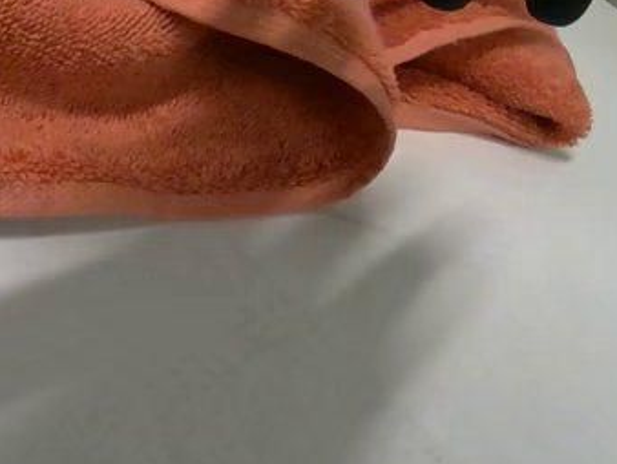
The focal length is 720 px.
(1) Estimate the camera's range to the surface at (x=592, y=106). Roughly is fine.
Solution: 402 mm.
(2) Estimate the camera's range to the surface at (x=177, y=234). Roughly is fine.
Solution: 185 mm.
(3) The surface at (x=592, y=106) and the surface at (x=216, y=463): distance? Roughly is fine.
Solution: 328 mm.
